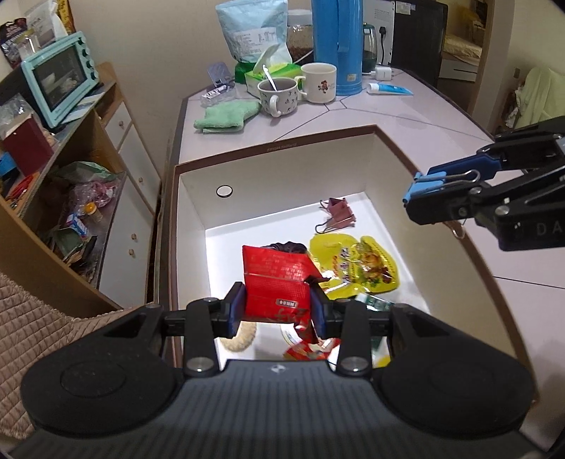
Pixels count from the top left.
the open white box @ x=282, y=169-point x=456, y=91 closer to camera	open white box @ x=282, y=169
point x=227, y=59 distance to camera (mm)	1028
lens-to-point x=300, y=34 distance (mm)	597
camera proximity point x=311, y=179 vs point x=201, y=126	point x=311, y=179
